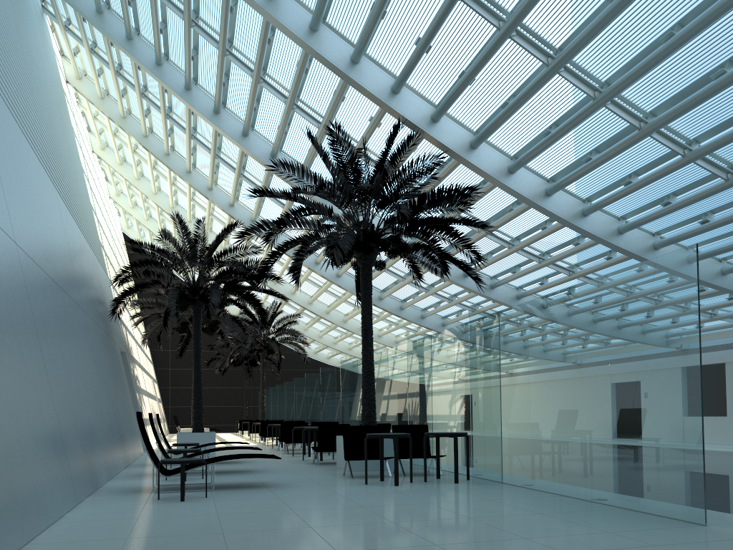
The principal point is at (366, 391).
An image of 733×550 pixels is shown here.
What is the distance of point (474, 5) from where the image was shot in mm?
9664

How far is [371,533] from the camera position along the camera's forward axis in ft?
18.5

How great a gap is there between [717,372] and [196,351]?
1950 centimetres

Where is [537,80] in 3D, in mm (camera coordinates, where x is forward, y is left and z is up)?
(10327, -2825, 5138)

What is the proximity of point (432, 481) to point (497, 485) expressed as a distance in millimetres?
1117

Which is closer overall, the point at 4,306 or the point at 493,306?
the point at 4,306

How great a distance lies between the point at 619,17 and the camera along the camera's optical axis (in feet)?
103

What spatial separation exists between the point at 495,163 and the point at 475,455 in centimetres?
675

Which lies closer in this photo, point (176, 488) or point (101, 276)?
point (176, 488)

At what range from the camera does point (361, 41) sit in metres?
11.5

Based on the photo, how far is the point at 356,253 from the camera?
41.5 ft

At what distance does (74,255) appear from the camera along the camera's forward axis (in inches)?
514

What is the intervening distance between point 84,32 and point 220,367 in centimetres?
2111

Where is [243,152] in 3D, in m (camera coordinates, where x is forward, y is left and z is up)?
(18.70, 3.70, 7.16)

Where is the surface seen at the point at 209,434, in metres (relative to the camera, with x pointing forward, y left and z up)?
(16.69, 4.20, -1.15)

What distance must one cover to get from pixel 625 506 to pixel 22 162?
965 centimetres

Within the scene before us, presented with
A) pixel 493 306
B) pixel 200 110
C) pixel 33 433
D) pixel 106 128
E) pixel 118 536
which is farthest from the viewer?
pixel 106 128

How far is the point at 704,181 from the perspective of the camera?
11646 mm

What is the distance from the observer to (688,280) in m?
5.99

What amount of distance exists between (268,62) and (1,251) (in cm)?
998

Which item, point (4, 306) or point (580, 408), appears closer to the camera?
point (4, 306)

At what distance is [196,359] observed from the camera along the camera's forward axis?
678 inches

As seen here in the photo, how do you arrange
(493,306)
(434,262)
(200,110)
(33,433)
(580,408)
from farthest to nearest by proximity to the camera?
(493,306)
(200,110)
(434,262)
(580,408)
(33,433)
